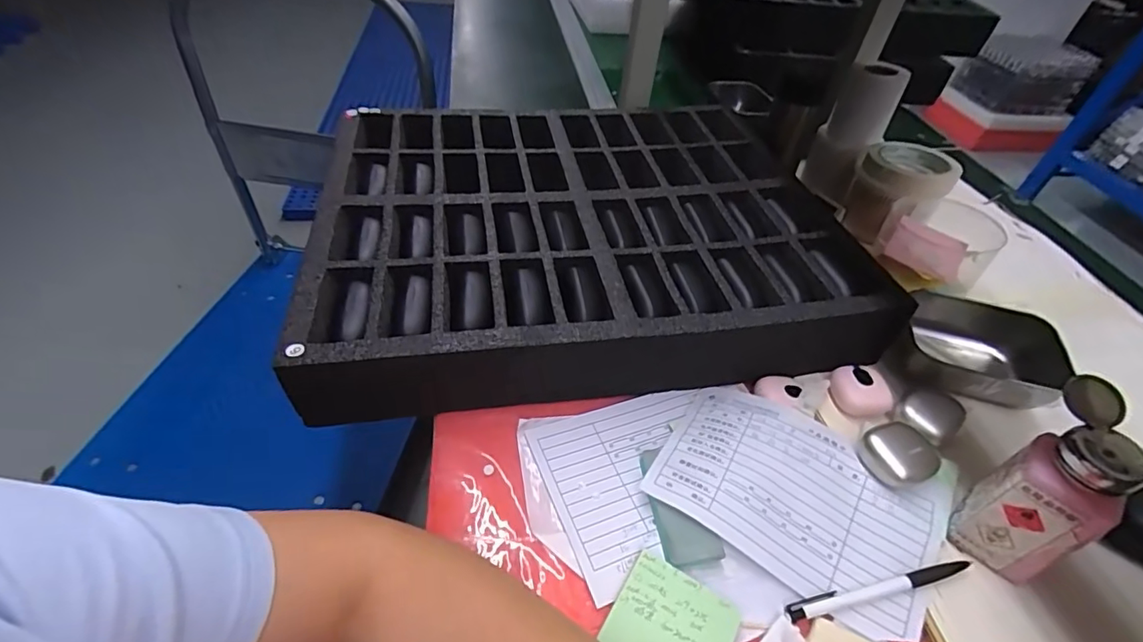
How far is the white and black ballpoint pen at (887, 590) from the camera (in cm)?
36.7
